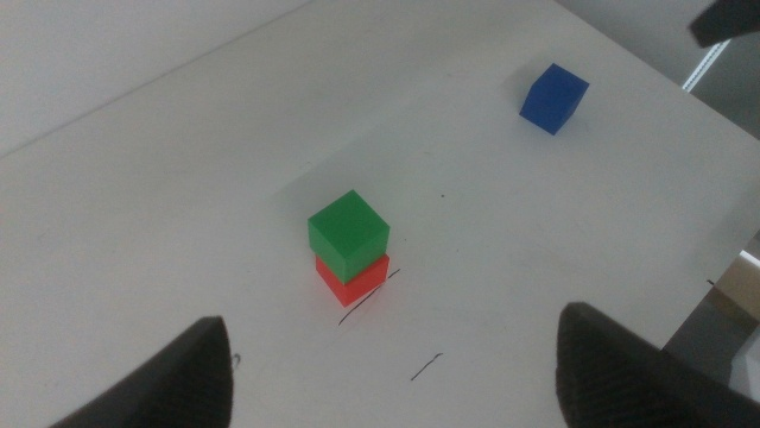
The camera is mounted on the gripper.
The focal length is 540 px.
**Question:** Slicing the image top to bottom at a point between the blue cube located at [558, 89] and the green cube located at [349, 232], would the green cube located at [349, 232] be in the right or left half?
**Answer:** left

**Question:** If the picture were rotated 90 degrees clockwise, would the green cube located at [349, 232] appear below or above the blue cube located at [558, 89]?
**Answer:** above

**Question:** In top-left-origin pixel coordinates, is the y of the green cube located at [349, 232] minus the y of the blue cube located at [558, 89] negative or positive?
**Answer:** positive

